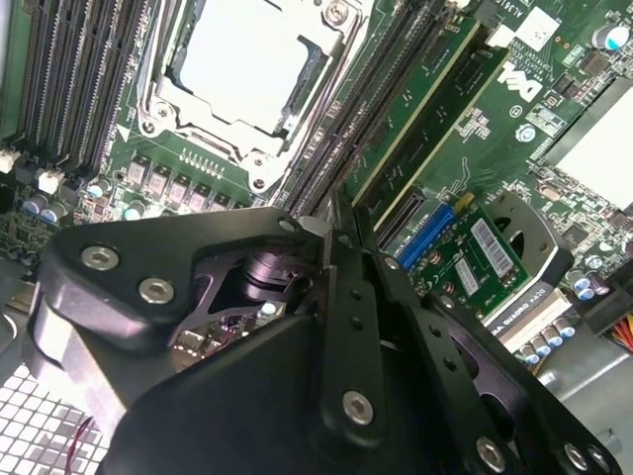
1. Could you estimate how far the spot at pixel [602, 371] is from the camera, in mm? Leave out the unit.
214
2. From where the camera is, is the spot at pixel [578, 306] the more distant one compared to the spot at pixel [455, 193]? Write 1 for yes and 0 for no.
1
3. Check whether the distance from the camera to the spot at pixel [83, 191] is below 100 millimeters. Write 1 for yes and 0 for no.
0
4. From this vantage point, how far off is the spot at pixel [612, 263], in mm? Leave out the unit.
209
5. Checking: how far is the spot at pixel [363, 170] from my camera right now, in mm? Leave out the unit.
171
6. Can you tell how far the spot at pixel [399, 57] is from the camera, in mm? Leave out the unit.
158
